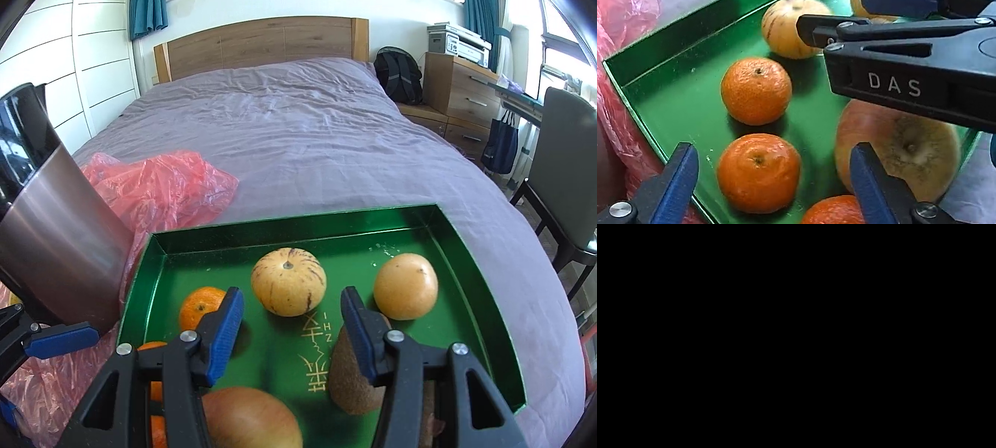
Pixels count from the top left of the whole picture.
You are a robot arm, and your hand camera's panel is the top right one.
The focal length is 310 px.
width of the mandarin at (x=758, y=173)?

4.4 centimetres.

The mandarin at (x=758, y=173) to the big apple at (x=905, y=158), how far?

7.2 centimetres.

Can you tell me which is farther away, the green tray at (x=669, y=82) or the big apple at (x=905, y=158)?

The green tray.

